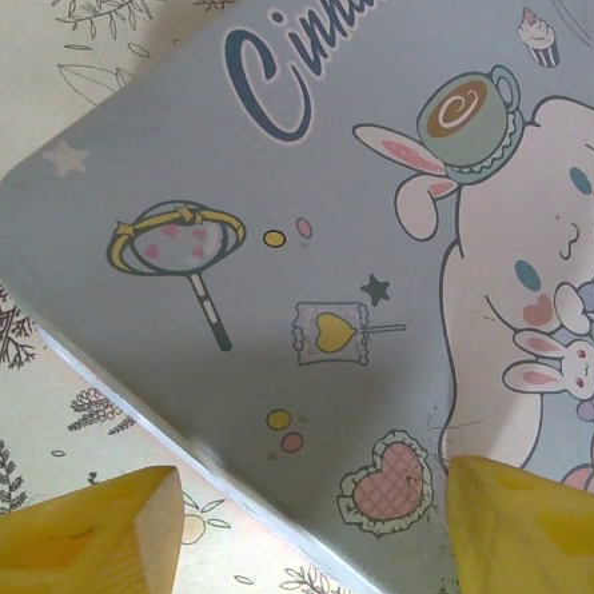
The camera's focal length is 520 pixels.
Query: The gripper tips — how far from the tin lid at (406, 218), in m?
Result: 0.054
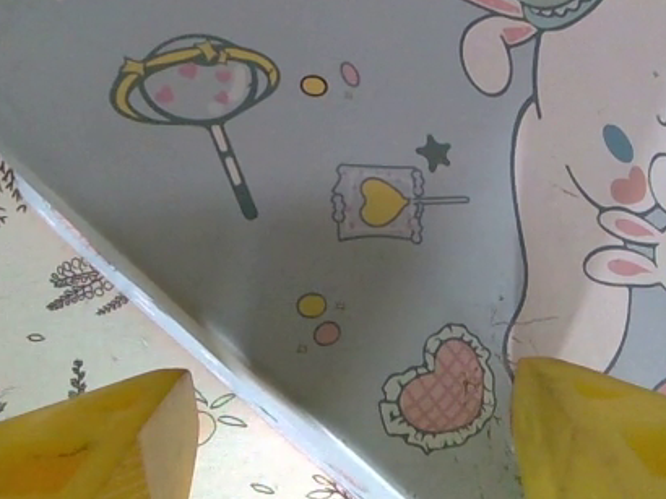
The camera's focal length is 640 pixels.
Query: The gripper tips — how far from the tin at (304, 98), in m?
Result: 0.046
